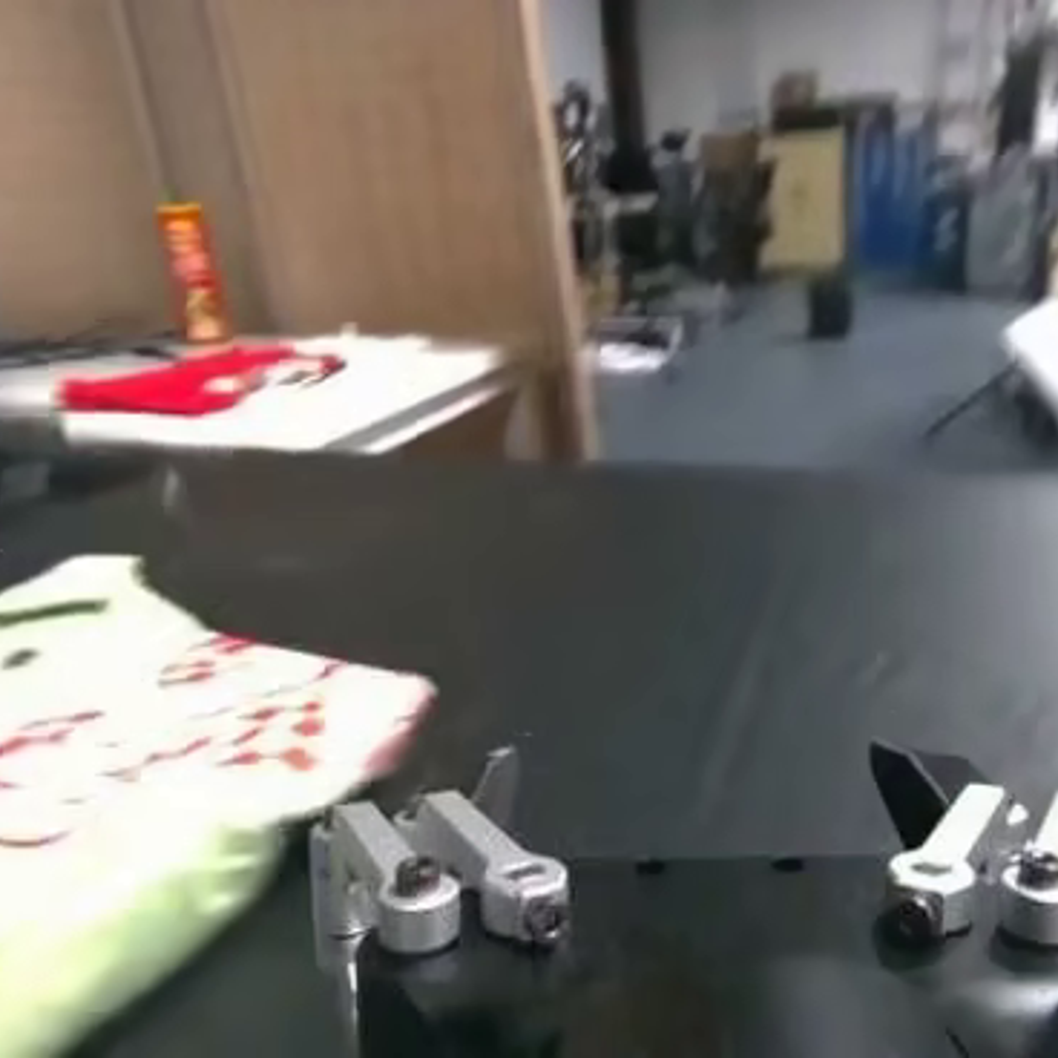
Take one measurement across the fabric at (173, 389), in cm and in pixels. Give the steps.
Real span ≈ 29.7 cm
Edges: (70, 410), (338, 356)
Span in the image = √((338 − 70)² + (410 − 356)²) = 273 px
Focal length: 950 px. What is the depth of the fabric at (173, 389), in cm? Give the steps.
Distance from the camera = focal length × real span ÷ span in the image = 950 × 29.7 ÷ 273 = 103.4 cm
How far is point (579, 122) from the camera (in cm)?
399.5
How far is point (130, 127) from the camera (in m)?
1.857
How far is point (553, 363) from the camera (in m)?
1.360
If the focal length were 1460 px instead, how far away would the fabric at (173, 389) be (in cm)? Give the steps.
Distance from the camera = focal length × real span ÷ span in the image = 1460 × 29.7 ÷ 273 = 158.8 cm
